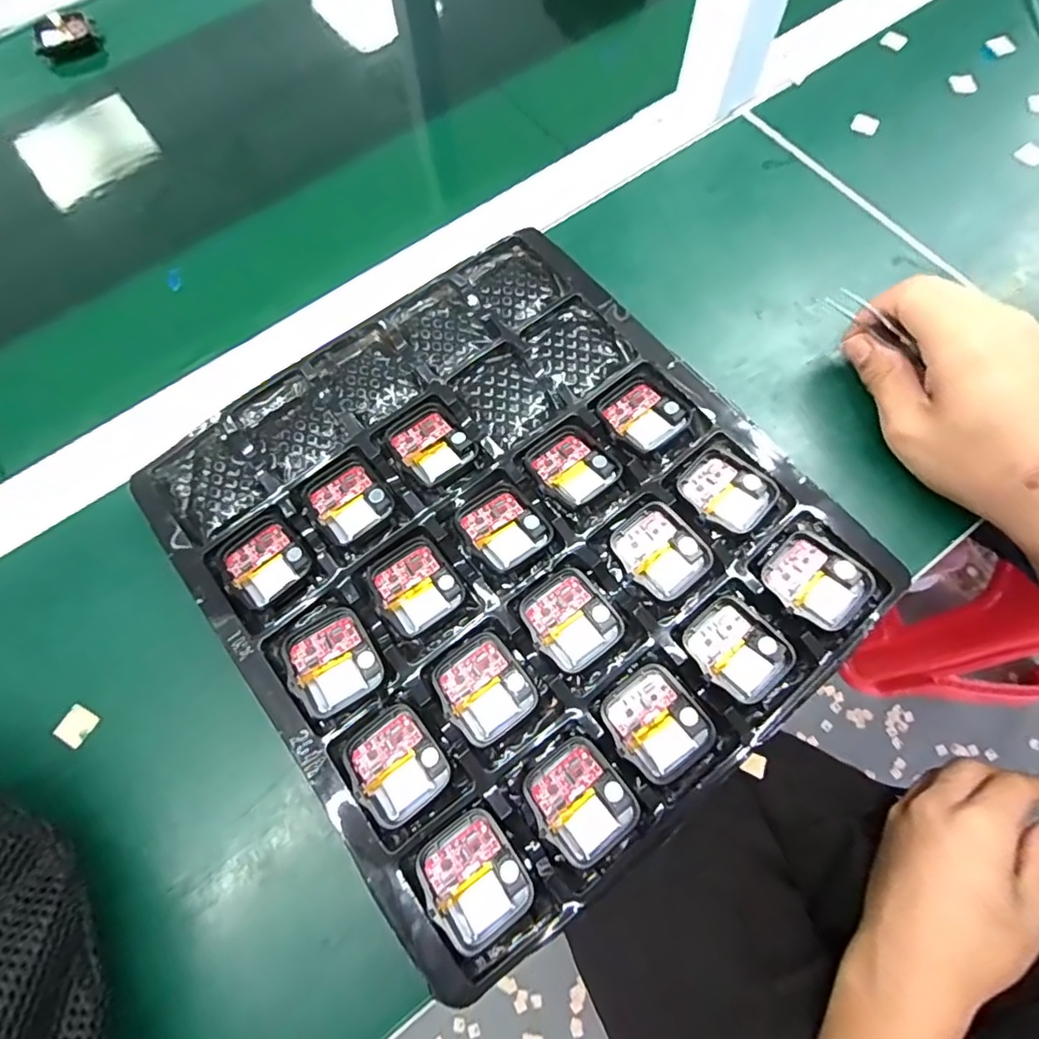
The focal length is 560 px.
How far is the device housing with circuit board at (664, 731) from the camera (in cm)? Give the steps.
Opposite edges: (621, 683), (690, 766)
True span ≈ 4.6 cm
Span in the image = √((690 − 621)² + (766 − 683)²) = 108 px
Depth = focal length × true span ÷ span in the image = 560 × 4.6 ÷ 108 = 23.9 cm
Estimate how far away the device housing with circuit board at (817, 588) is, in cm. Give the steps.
Opposite edges: (769, 555), (862, 606)
True span ≈ 4.9 cm
Span in the image = √((862 − 769)² + (606 − 555)²) = 106 px
Depth = focal length × true span ÷ span in the image = 560 × 4.9 ÷ 106 = 25.9 cm
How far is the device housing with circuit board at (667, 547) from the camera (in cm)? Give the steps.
Opposite edges: (626, 519), (693, 586)
True span ≈ 4.5 cm
Span in the image = √((693 − 626)² + (586 − 519)²) = 95 px
Depth = focal length × true span ÷ span in the image = 560 × 4.5 ÷ 95 = 26.5 cm
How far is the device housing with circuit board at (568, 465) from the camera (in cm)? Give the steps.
Opposite edges: (552, 440), (597, 496)
True span ≈ 3.6 cm
Span in the image = √((597 − 552)² + (496 − 440)²) = 72 px
Depth = focal length × true span ÷ span in the image = 560 × 3.6 ÷ 72 = 28.0 cm
